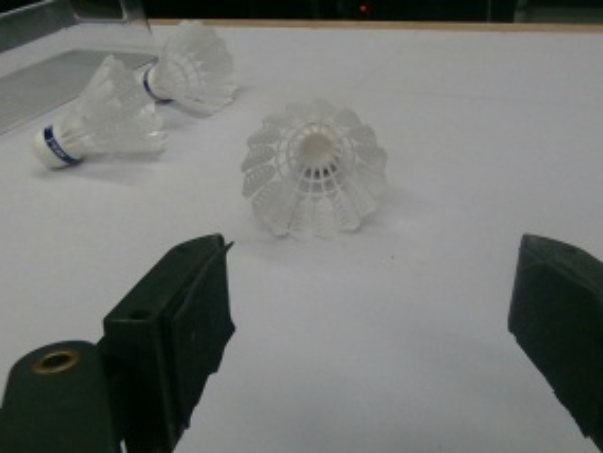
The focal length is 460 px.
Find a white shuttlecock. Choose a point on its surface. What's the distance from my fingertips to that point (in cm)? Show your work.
Where the fingertips would meet: pixel (369, 289), depth: about 11.2 cm
White shuttlecock: pixel (316, 157), depth: about 21.2 cm
Forward = object depth - fingertip depth = 21.2 - 11.2 = 10.0 cm
Right of the fingertips: about -1.6 cm
Down from the fingertips: about -5.3 cm
Straight-line distance = sqrt(forward^2 + right^2 + down^2) = sqrt(10.0^2 + (-1.6)^2 + (-5.3)^2) = 11.4 cm
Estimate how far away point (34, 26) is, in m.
0.342
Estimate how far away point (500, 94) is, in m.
0.319
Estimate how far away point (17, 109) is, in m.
0.393
